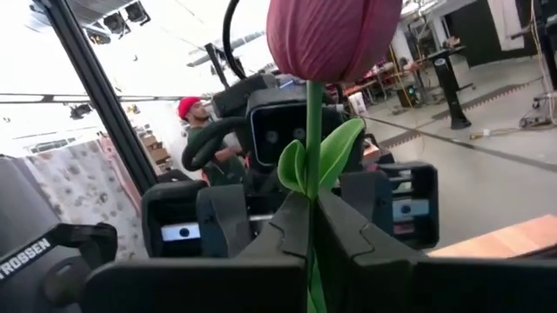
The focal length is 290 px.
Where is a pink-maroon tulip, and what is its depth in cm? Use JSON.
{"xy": [330, 37], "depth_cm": 8.0}
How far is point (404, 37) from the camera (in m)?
4.85
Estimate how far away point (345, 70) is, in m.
0.09
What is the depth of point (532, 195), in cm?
202.2
